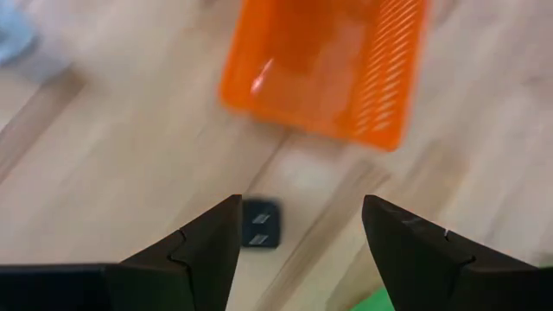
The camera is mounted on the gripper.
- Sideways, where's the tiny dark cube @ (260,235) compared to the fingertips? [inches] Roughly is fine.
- Left 1 in.
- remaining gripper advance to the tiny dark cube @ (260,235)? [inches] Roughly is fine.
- 3 in.
